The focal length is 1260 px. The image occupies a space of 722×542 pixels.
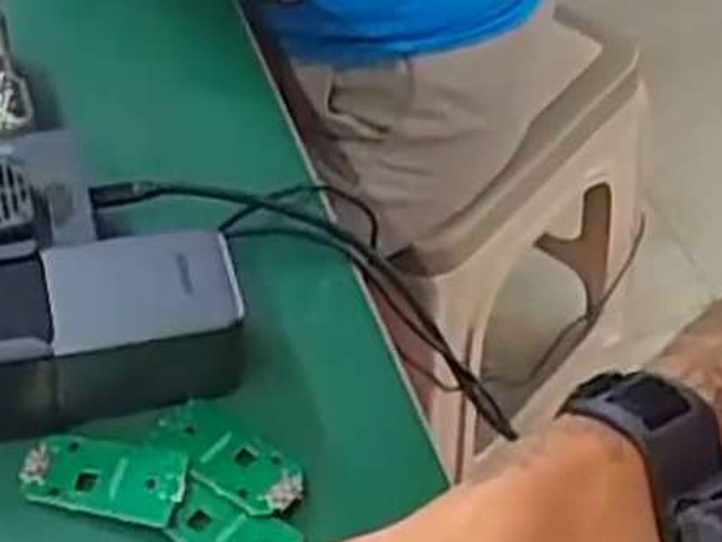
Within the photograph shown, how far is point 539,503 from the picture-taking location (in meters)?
0.35

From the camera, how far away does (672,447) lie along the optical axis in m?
0.38

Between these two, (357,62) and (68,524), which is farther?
(357,62)

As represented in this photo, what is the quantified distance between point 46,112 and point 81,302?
0.605 ft

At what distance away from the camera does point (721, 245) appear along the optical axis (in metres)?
1.59

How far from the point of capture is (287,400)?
523 millimetres

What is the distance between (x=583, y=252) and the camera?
4.403 feet

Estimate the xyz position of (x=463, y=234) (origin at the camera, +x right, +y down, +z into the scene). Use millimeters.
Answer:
(75, -27, 930)

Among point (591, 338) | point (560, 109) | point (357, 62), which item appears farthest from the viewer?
point (591, 338)

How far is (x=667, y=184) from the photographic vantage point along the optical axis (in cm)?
156.8

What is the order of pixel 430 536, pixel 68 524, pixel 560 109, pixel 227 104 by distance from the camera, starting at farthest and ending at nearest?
pixel 560 109 → pixel 227 104 → pixel 68 524 → pixel 430 536

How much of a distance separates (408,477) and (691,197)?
1156mm

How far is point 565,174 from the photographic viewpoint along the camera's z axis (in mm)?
1011

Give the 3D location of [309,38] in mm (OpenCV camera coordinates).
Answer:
(-32, -144, 772)

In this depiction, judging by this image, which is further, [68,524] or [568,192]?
[568,192]

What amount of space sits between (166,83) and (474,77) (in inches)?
9.80

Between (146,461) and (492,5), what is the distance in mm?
426

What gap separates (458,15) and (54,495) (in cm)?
43.2

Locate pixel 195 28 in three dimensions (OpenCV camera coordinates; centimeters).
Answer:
(-8.8, -12.9, 66.1)

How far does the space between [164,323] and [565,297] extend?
1.03 metres

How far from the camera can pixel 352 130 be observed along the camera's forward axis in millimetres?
814

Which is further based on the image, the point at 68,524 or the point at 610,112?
the point at 610,112

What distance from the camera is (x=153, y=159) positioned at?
2.142ft
